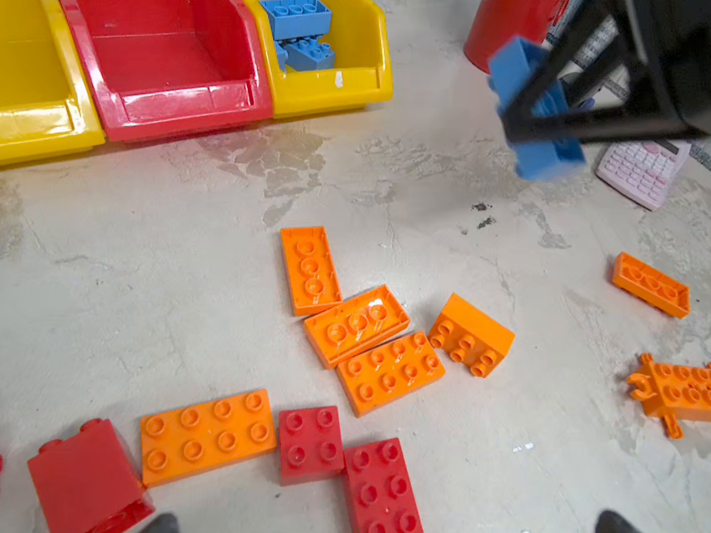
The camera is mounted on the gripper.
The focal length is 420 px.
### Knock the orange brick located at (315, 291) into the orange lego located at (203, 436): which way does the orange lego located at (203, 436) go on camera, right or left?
Left

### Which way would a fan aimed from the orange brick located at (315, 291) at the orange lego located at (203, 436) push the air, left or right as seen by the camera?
Left

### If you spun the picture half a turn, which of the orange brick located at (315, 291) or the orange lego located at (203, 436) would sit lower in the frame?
The orange brick

